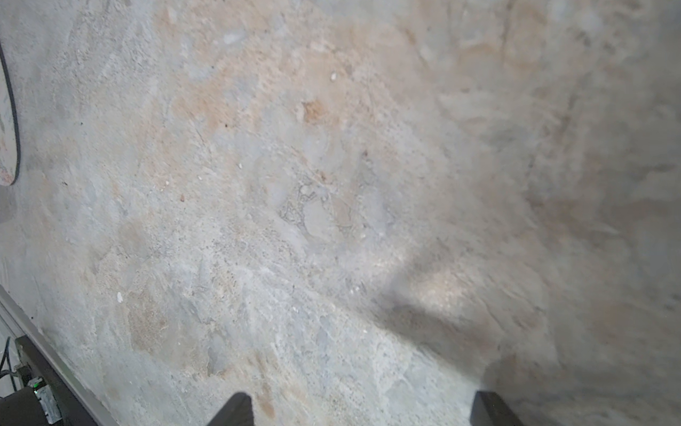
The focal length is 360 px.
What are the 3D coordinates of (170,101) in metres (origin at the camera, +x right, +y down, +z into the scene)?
(-0.072, -0.045, 0.157)

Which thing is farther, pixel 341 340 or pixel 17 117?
pixel 17 117

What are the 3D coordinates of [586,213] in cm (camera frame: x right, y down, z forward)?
(5.1, 0.0, 7.1)

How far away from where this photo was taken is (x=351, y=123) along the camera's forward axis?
102mm

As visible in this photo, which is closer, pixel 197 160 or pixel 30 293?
pixel 197 160

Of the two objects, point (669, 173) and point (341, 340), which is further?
point (341, 340)

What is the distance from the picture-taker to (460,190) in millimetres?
87

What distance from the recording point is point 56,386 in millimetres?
384

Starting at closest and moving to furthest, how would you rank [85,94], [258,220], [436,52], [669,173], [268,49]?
[669,173] < [436,52] < [268,49] < [258,220] < [85,94]

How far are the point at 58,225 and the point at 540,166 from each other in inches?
13.20

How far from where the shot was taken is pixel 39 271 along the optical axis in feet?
1.190

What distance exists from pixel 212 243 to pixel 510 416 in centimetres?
13.0

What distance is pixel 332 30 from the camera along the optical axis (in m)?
0.098

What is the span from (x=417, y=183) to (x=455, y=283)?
0.087 feet

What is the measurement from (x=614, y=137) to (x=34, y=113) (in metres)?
0.337

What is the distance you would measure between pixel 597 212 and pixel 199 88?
0.137m

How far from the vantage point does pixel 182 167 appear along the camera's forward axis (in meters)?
0.163

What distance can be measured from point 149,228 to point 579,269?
0.195 m

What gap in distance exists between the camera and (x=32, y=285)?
39.1cm

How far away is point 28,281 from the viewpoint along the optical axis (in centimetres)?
39.9

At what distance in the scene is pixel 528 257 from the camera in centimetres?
8.1

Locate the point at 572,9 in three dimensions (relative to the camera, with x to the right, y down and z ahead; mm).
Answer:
(44, -36, 64)

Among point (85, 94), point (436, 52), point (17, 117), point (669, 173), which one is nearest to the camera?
point (669, 173)
